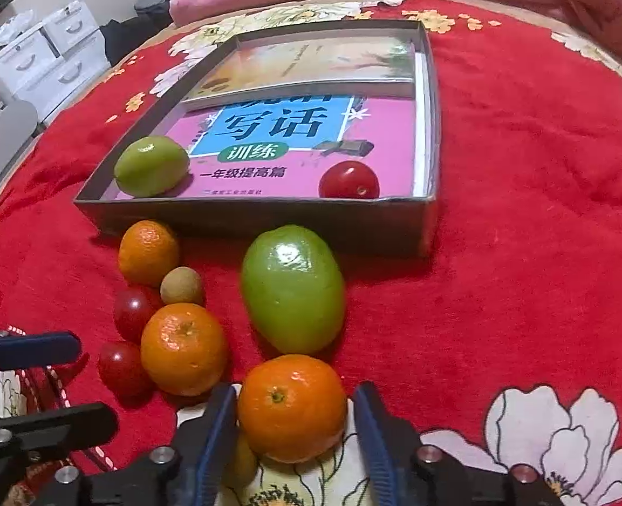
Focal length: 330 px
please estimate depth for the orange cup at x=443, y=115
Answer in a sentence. I don't see the orange cup anywhere in the frame.
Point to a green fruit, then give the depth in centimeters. x=292, y=287, 12.5 cm
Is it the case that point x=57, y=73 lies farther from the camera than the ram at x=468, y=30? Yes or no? I can't see the ram here.
